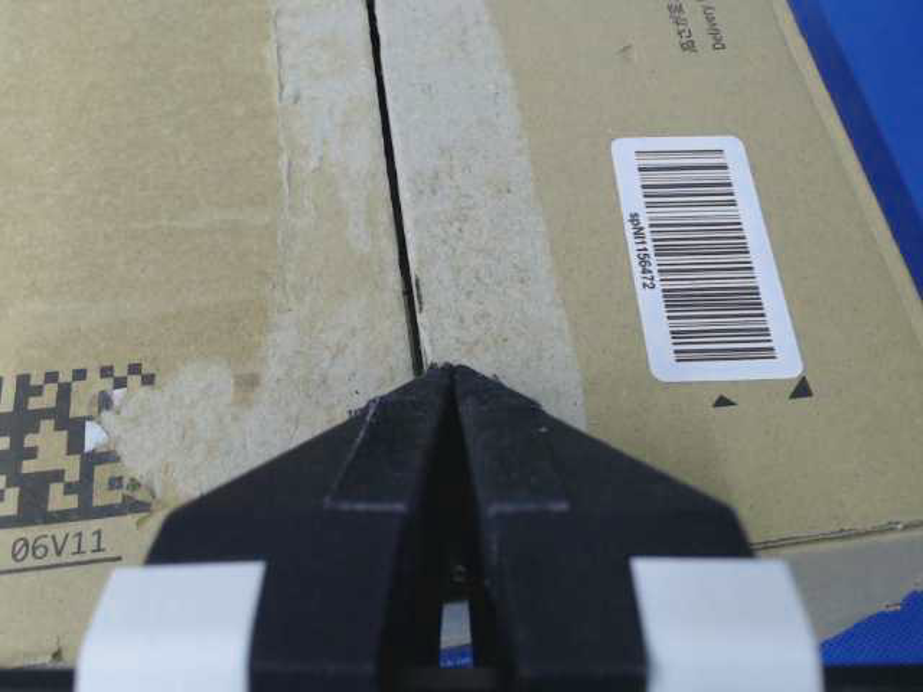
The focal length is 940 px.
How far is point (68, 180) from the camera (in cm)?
18.8
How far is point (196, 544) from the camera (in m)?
0.090
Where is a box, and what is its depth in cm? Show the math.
Position in the image: (514, 94)
Opposite edges: (423, 341), (909, 278)
Size in the image = sqrt((909 - 423)^2 + (341 - 278)^2) = 490 px
Physical size ≈ 9.5 cm
Depth = focal length * physical size / size in the image = 940 * 9.5 / 490 = 18.2 cm
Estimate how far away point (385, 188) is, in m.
0.189
